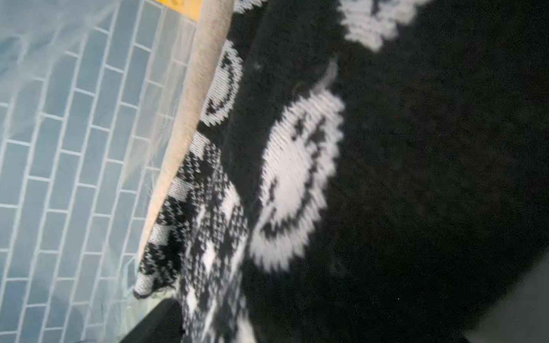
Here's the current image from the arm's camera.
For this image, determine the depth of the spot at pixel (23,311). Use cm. 62.6
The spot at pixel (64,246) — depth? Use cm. 63.1
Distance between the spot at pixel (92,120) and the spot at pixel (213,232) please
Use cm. 59.5
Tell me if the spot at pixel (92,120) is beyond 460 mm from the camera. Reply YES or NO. YES
